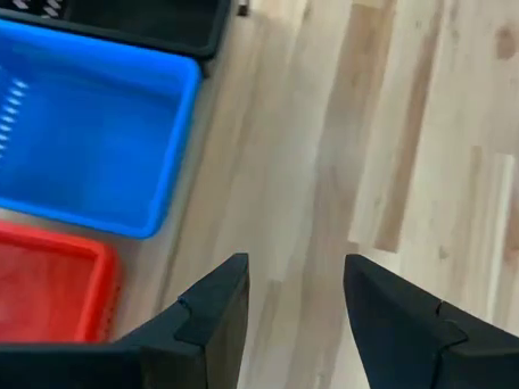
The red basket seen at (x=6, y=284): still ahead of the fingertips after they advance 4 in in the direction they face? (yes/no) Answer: Yes
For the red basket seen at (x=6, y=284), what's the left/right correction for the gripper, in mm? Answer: My estimate is 213 mm left.
